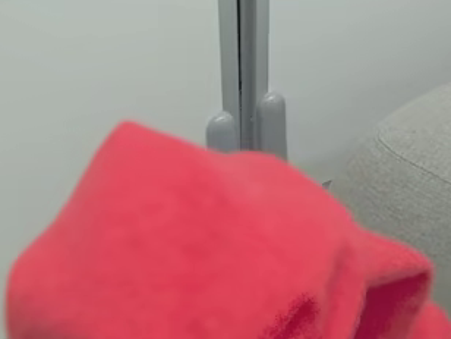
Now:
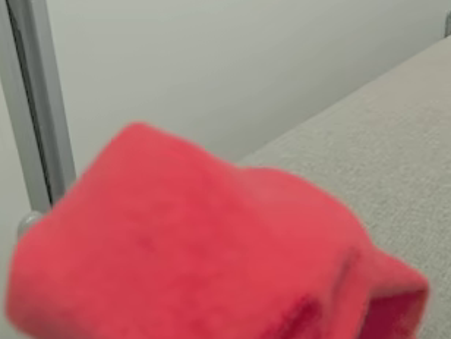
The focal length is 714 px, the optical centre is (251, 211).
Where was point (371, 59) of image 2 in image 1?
out of view
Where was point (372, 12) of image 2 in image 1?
out of view
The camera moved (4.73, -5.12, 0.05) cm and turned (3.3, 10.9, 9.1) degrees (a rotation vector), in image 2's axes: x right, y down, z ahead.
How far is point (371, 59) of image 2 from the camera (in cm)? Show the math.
Same point in image 1: out of view, so can't triangulate
Depth by eye ~ 136.8 cm
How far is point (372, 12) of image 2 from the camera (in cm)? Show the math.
Same point in image 1: out of view, so can't triangulate
Depth by eye ~ 131.1 cm
